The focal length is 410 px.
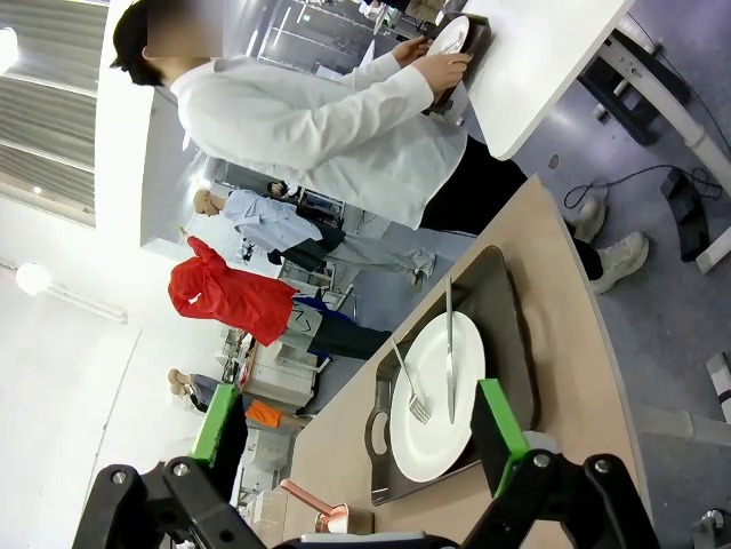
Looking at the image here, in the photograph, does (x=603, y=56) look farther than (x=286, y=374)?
No

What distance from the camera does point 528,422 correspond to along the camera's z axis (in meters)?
0.41

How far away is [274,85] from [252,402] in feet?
13.92

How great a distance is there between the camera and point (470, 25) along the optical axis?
875 millimetres

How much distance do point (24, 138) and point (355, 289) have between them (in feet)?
15.30

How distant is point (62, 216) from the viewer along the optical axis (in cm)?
426.5

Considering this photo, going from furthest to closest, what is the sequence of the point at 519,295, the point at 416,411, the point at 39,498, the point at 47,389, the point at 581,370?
the point at 47,389
the point at 39,498
the point at 416,411
the point at 519,295
the point at 581,370

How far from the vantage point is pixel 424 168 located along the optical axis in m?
0.86

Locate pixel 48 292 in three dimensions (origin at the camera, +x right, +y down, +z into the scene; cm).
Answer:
(-409.4, 13.5, 420.7)

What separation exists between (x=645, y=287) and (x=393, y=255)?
1855mm

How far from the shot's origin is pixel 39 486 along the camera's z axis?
3.10m

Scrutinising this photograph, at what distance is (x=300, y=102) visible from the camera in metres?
0.79

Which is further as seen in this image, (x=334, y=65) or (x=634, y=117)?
(x=334, y=65)

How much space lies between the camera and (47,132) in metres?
3.67

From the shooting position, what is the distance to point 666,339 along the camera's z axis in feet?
3.48

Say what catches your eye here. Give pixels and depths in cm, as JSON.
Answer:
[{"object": "plate", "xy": [438, 395], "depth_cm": 59.6}]

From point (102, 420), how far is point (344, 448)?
4370 millimetres

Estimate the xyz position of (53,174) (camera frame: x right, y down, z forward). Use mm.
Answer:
(-4023, -1376, 4092)
